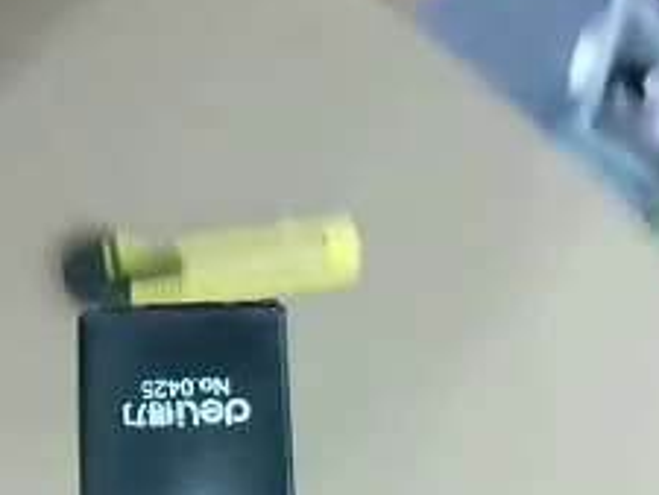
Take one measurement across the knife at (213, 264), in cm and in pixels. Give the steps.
Actual size ≈ 14.5 cm
Edges: (66, 275), (361, 254)
Apparent size = sqrt((361 - 66)^2 + (275 - 254)^2) = 296 px
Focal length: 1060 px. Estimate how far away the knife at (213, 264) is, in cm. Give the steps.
Distance from the camera = focal length * actual size / apparent size = 1060 * 14.5 / 296 = 51.9 cm
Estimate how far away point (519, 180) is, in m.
0.56
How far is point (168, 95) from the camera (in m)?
0.51
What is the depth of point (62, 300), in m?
0.48
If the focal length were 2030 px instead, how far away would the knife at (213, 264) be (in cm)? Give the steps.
Distance from the camera = focal length * actual size / apparent size = 2030 * 14.5 / 296 = 99.4 cm
